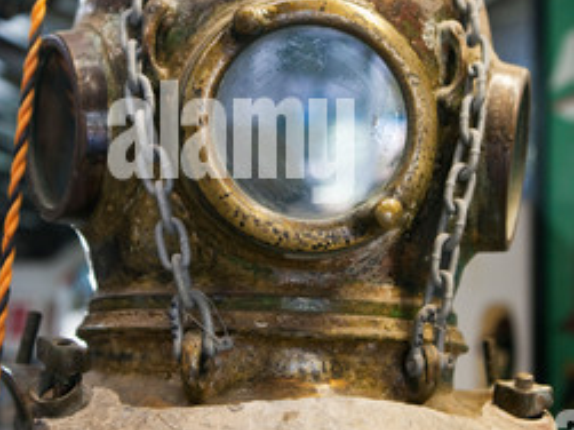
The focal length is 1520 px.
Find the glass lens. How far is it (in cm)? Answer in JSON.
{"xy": [309, 122], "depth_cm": 101.3}
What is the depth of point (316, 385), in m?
0.998
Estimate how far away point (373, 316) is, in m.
1.022
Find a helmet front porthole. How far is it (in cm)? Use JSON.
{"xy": [312, 122], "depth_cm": 101.3}
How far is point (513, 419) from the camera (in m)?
1.041
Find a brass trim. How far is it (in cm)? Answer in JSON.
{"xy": [399, 65], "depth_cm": 102.0}
